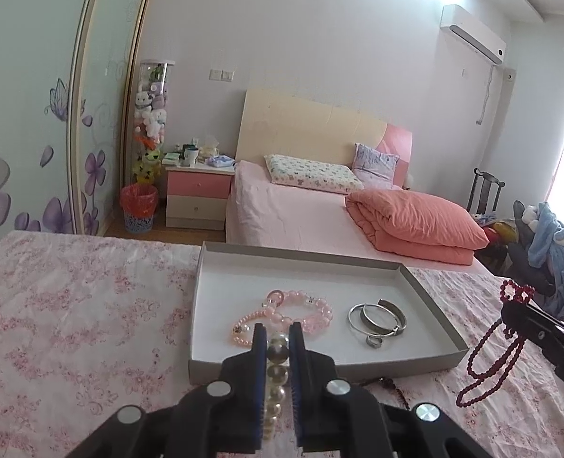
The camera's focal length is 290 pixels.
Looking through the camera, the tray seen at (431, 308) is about 0.37 meters away.
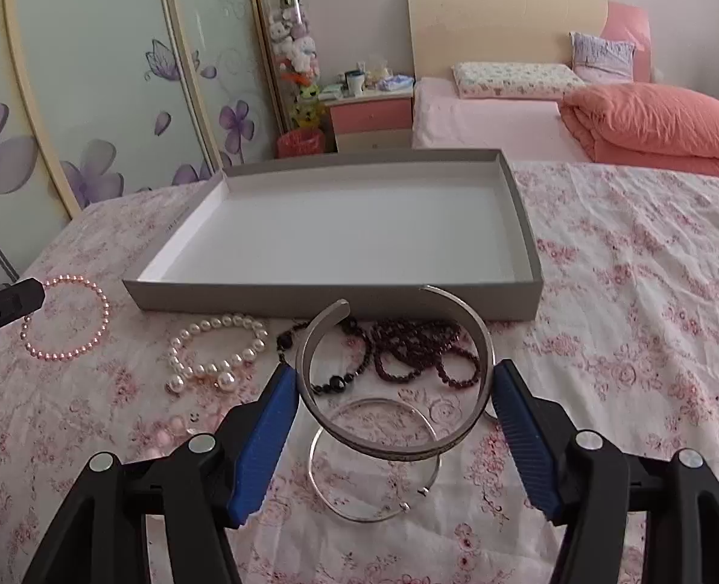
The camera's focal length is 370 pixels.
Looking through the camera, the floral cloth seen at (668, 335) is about 0.18 meters away.
